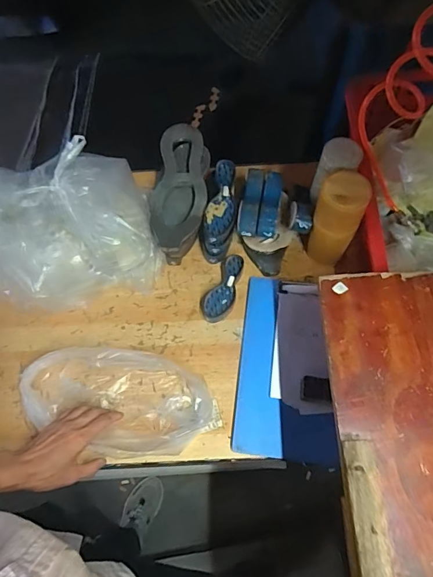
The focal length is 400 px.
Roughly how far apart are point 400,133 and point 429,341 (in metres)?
0.481

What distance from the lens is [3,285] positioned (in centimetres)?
71.7

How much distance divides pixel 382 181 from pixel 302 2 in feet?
1.272

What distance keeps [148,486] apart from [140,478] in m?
0.037

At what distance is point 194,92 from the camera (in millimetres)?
1728

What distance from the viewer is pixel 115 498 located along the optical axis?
125.7cm

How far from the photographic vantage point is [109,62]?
1673mm

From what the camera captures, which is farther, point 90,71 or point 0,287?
point 90,71

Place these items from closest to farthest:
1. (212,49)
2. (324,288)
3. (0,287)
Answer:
(324,288)
(0,287)
(212,49)

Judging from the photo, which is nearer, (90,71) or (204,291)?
(204,291)

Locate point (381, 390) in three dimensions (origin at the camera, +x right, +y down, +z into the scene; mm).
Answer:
(201, 124, 488)

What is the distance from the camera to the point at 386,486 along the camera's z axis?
445mm

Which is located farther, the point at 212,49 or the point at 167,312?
the point at 212,49

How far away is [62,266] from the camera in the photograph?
0.745 meters

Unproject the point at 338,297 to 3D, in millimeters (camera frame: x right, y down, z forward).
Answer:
(164, 12, 542)

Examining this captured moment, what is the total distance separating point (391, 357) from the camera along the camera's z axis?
505mm

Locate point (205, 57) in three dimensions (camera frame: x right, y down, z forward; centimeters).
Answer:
(-4.4, -95.3, 165.5)

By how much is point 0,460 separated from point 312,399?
464mm

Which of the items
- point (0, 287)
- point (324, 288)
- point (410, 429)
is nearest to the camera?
point (410, 429)

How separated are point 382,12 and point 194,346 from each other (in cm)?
64.6

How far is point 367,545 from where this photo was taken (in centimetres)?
40.6

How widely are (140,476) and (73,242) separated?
86.3 cm

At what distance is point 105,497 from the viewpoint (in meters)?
1.262
